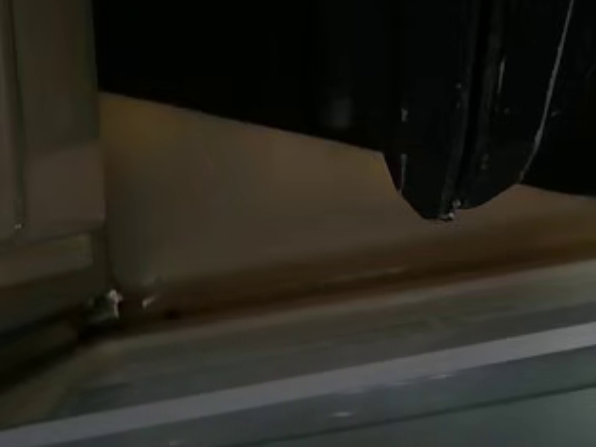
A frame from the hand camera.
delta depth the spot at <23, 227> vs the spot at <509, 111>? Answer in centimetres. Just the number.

35.3

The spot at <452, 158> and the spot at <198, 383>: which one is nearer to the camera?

spot at <452, 158>

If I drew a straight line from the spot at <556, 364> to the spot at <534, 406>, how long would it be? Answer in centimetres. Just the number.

2.7

